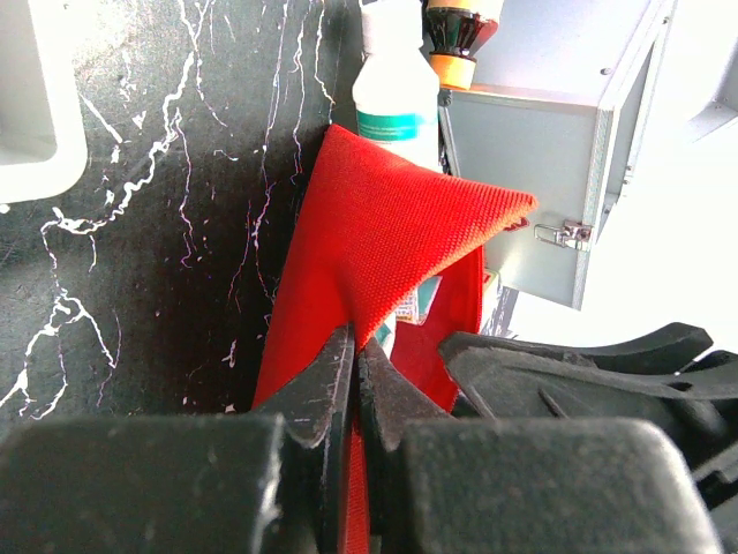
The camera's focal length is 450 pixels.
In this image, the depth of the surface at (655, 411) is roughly 6.6 inches.
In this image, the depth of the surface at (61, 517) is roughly 1.2 inches.
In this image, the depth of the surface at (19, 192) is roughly 4.2 inches.
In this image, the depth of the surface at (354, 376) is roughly 4.5 inches.
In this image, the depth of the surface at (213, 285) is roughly 8.3 inches.
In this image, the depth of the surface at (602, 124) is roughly 10.2 inches.
